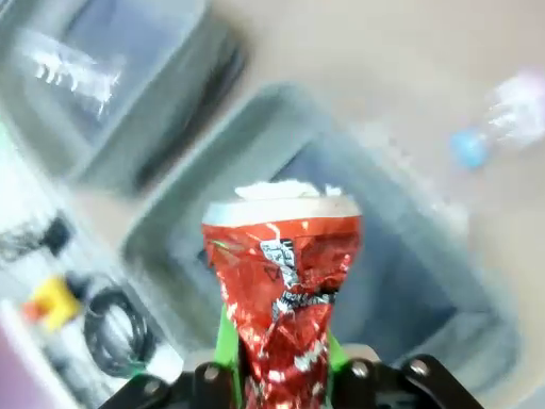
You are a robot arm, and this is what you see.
the depth at the red can at (283, 271)? [centimetres]
=> 11.0
the depth at point (428, 120)? [centimetres]
=> 32.0
the depth at point (294, 142)? [centimetres]
=> 34.5
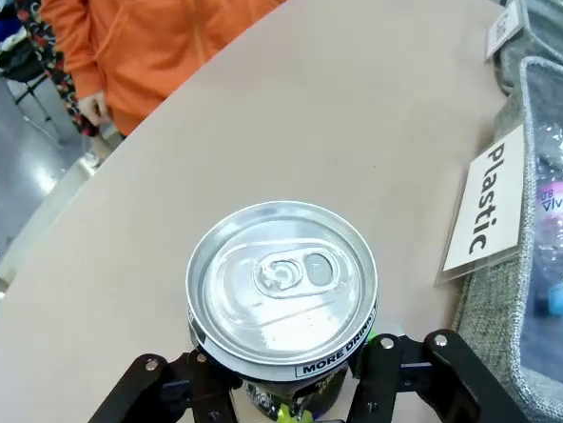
the depth at the beige table at (258, 126)? [centimetres]
=> 30.8
the depth at point (455, 292)? [centimetres]
=> 22.5
the depth at point (82, 308)? [centimetres]
=> 21.8
